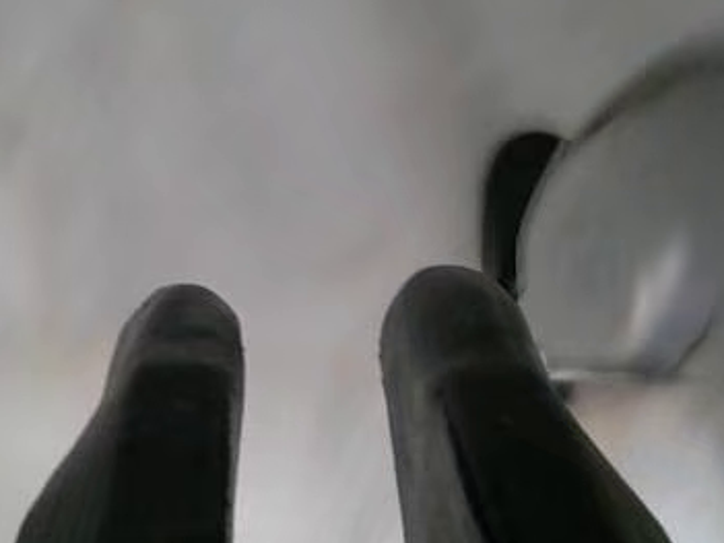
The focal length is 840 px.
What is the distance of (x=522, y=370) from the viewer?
0.077 metres

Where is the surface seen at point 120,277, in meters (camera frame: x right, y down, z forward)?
(-0.186, 0.004, 0.627)

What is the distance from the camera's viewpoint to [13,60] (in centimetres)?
61.7

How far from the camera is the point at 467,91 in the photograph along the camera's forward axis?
60.4 centimetres

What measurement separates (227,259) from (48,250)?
14.4cm

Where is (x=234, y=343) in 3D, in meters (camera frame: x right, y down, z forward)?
(-0.014, 0.008, 0.090)

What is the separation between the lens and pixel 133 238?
624 mm

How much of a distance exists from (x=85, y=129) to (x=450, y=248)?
290 mm

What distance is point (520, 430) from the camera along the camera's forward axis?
0.069 meters

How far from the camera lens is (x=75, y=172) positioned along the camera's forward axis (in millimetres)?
621

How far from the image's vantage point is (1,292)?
24.83 inches

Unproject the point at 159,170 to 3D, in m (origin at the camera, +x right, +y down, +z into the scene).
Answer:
(-0.154, -0.078, 0.620)

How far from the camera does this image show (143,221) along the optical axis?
0.623 meters

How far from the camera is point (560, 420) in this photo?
0.236 ft
